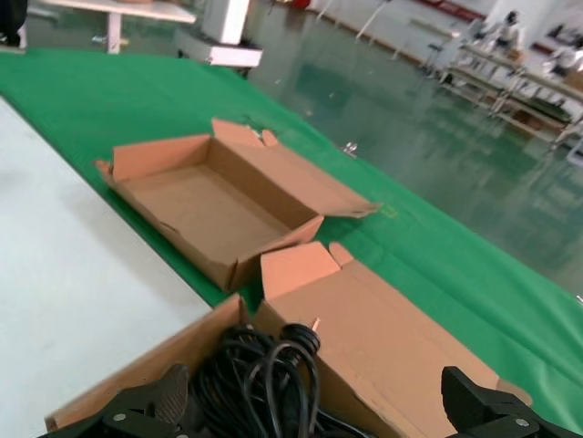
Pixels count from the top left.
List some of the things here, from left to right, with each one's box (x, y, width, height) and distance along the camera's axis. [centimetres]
1. white workbench: [0, 98, 210, 340]; 34.9 cm
2. brown cardboard box: [46, 243, 481, 195]; 36.4 cm
3. brown cardboard box: [97, 120, 281, 171]; 56.4 cm
4. black cable bundle: [190, 324, 182, 114]; 29.9 cm
5. brown cardboard box: [506, 49, 20, 16]; 538.0 cm

